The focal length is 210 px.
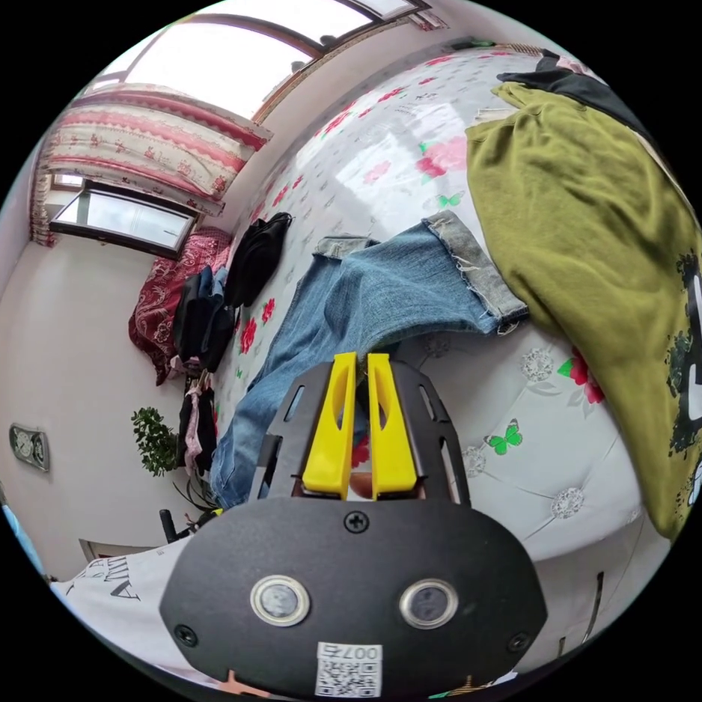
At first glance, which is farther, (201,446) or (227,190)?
(227,190)

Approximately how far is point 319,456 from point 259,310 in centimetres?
66.5

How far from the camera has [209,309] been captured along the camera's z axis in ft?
2.395

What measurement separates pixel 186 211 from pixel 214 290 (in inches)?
56.42

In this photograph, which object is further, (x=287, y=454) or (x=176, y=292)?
(x=176, y=292)

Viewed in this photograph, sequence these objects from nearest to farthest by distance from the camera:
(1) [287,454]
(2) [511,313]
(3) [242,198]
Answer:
(1) [287,454] → (2) [511,313] → (3) [242,198]

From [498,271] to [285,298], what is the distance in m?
0.472

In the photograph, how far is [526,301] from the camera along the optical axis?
0.517 ft

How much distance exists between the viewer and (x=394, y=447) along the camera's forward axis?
0.068m

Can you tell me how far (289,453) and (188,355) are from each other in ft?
3.274

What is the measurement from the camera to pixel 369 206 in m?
0.369

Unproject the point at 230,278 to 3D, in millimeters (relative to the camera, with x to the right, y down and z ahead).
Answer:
(-414, -254, 630)

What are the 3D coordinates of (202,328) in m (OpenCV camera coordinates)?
(-0.627, -0.102, 0.757)

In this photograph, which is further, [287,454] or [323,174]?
[323,174]

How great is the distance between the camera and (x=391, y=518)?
4.3 cm

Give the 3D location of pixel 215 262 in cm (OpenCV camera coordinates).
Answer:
(-106.8, -70.9, 137.9)

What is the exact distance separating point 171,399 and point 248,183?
1.743m

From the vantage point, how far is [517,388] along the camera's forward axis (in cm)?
16.3

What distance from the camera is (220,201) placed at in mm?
1202

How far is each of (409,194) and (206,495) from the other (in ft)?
6.095

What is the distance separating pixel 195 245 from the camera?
4.346ft

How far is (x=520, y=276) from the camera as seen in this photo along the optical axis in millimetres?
157

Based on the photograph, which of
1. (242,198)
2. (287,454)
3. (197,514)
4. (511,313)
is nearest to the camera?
(287,454)
